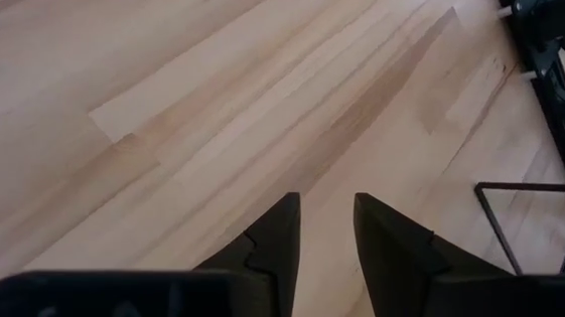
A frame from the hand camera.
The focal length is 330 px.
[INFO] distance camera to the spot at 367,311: 12 inches
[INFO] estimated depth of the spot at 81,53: 8 inches
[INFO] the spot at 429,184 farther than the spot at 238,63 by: 4 inches
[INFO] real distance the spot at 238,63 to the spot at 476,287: 9 inches
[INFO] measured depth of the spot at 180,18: 9 inches
